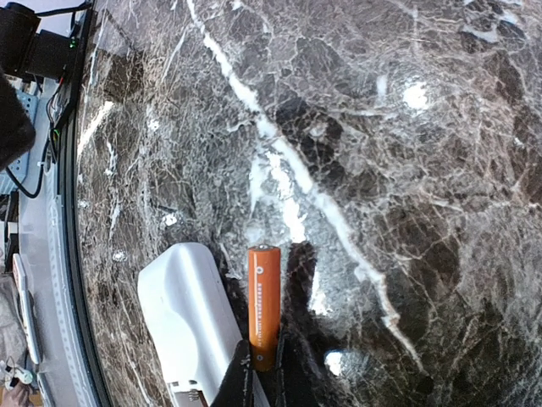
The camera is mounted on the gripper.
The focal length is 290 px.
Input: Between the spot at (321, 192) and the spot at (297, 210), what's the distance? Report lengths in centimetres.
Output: 1.1 cm
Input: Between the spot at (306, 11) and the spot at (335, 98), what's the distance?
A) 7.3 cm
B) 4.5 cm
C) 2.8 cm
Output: B
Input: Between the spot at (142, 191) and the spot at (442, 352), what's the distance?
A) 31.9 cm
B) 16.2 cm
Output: B
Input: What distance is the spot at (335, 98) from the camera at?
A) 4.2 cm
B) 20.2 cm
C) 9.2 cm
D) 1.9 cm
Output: C
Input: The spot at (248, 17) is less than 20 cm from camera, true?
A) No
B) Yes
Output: B
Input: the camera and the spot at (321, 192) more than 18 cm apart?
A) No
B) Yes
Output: A
